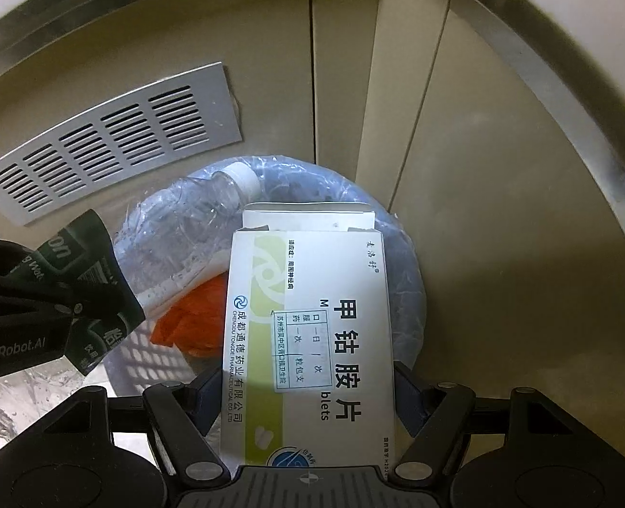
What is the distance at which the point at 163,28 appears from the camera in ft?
0.522

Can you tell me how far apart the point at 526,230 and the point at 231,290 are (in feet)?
0.367

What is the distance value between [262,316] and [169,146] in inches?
7.01

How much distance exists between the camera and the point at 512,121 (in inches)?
4.14

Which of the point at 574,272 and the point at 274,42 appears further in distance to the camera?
the point at 274,42

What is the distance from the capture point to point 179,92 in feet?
0.667

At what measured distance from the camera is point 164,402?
8.0 centimetres

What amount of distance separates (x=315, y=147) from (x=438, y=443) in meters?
0.257

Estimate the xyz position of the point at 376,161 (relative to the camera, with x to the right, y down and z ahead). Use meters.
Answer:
(0.051, -0.074, 0.275)

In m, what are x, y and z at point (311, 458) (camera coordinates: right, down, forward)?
(0.000, 0.066, 0.103)

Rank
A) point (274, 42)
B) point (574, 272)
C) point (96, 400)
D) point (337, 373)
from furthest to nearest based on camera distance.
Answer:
point (274, 42)
point (337, 373)
point (574, 272)
point (96, 400)

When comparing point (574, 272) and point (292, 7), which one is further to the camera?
point (292, 7)

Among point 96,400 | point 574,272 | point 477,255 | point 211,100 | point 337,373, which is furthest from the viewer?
point 211,100

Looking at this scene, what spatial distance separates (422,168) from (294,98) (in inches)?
4.04

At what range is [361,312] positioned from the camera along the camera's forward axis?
0.126m

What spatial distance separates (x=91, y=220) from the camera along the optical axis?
0.492 ft

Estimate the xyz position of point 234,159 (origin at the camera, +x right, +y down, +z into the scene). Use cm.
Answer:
(-6.1, -7.5, 27.3)

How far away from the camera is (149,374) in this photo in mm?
259

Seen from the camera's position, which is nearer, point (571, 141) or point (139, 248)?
point (571, 141)

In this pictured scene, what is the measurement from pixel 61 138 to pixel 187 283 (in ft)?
0.506

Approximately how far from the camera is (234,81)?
0.209 metres

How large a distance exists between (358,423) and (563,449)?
0.227 feet

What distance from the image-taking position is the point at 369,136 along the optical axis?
0.892 feet
